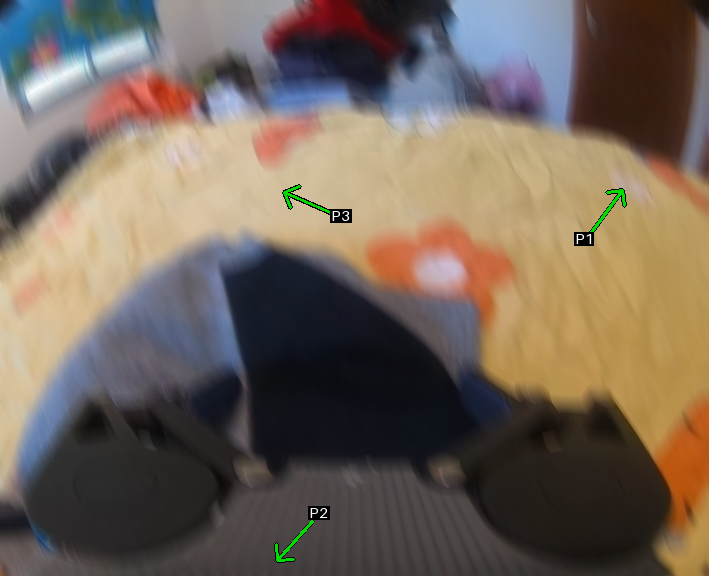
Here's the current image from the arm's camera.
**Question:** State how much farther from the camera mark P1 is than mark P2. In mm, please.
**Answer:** How much farther mark P1 is than mark P2 from the camera: 208 mm.

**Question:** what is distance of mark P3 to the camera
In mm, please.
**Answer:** The z-distance from the camera to mark P3 is 290 mm.

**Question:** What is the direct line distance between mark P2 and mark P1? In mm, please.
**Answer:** The distance separating mark P2 and mark P1 is roughly 391 mm.

